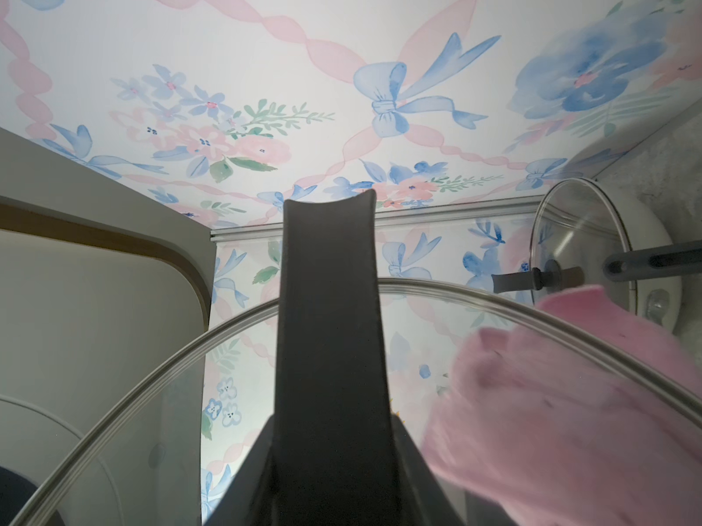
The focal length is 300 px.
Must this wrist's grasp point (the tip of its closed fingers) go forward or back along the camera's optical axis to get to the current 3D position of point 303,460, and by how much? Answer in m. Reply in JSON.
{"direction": "back", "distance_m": 0.020}

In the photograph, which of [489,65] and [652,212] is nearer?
[489,65]

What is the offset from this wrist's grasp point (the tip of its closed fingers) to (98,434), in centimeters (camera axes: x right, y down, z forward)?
(-12.9, 3.3, 5.3)

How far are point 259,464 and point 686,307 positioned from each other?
558mm

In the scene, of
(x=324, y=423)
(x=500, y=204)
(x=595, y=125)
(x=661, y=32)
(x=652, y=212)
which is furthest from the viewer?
(x=500, y=204)

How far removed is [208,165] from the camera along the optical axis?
55.9 centimetres

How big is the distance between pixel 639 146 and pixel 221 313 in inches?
39.24

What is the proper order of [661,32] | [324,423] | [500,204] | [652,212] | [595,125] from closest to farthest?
[324,423]
[661,32]
[652,212]
[595,125]
[500,204]

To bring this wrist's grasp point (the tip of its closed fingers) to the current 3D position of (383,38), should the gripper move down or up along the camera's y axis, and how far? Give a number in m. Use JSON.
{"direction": "up", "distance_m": 0.265}

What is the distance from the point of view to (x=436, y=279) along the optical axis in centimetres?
76.5

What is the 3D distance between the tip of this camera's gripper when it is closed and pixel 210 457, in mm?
917

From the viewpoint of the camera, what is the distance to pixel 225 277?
91.4cm

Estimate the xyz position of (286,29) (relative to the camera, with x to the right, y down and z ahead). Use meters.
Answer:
(-0.065, -0.217, 0.290)

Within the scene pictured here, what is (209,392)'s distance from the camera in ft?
2.729

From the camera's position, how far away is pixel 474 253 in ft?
2.473

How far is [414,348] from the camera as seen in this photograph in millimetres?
748

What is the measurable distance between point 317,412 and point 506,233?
0.778 meters

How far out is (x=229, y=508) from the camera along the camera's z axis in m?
0.061

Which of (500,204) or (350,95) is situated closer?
(350,95)

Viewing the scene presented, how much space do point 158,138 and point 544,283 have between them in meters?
0.680

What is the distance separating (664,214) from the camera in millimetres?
429

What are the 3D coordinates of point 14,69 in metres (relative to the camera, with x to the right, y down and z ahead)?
(-0.402, -0.216, 0.334)

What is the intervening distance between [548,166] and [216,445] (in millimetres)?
1005

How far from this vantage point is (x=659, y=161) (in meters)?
0.432

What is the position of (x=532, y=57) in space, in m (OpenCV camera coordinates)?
(0.198, -0.209, 0.330)

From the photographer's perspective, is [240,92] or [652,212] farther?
[652,212]

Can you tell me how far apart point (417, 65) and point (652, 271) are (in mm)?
315
